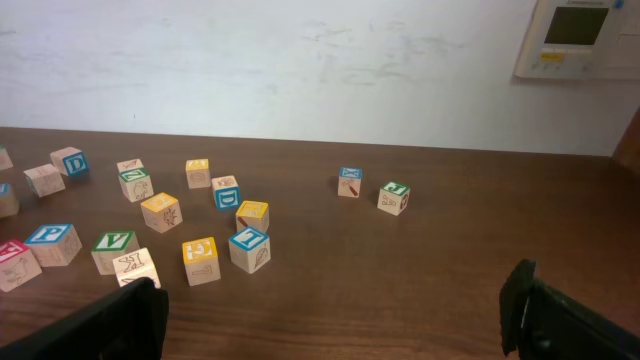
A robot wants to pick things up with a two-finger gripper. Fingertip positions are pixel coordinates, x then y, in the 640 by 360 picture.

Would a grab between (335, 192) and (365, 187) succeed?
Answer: Yes

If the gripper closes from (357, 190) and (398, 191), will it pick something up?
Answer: No

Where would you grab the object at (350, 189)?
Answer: [[331, 186], [367, 190]]

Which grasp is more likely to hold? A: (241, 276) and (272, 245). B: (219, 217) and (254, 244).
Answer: A

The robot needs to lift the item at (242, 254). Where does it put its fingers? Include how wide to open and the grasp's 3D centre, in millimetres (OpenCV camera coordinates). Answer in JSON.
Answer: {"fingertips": [[237, 275], [271, 244]], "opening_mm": 55, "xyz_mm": [-64, 84, 338]}

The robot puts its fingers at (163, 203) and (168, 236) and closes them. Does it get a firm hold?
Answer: Yes

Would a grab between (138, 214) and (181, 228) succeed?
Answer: Yes

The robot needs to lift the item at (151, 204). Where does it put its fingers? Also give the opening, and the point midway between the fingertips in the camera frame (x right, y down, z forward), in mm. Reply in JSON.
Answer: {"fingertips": [[135, 225], [190, 212]], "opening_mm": 62, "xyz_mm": [-185, 48, 390]}

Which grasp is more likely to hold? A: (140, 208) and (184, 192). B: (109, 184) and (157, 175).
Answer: B

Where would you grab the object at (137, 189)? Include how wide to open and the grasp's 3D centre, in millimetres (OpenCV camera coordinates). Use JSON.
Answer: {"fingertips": [[113, 191], [155, 180]], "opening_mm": 55, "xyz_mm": [-256, 10, 453]}

